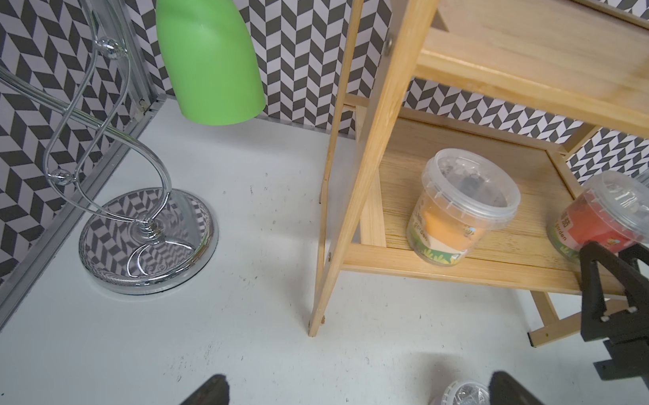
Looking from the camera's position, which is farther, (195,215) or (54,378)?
(195,215)

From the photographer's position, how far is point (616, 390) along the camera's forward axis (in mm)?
342

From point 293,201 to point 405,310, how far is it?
0.241m

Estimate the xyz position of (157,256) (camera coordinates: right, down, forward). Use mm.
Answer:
(-211, 68, 353)

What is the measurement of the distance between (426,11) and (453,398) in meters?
0.322

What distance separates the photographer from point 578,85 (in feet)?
0.366

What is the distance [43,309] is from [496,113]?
80.1cm

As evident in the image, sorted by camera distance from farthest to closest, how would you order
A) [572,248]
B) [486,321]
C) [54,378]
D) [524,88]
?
[486,321] > [54,378] > [572,248] > [524,88]

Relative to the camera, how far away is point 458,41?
11.4 cm

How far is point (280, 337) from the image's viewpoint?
0.326 meters

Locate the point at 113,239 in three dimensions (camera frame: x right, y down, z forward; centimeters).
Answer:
(-26.8, 4.7, 36.0)

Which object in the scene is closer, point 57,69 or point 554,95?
point 554,95

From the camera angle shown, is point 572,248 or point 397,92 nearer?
point 397,92

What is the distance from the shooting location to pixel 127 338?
0.307 meters

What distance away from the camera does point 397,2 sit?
11.5 cm

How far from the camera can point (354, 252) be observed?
0.202 m

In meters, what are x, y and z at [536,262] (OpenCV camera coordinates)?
(0.205, 0.055, 0.239)

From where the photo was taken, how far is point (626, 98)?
0.115 meters

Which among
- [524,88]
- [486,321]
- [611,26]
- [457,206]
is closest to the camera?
[524,88]

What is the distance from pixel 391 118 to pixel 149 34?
0.561m

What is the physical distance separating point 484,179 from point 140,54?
1.972ft

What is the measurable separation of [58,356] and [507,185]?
18.00 inches

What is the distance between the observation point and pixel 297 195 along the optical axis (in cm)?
47.1
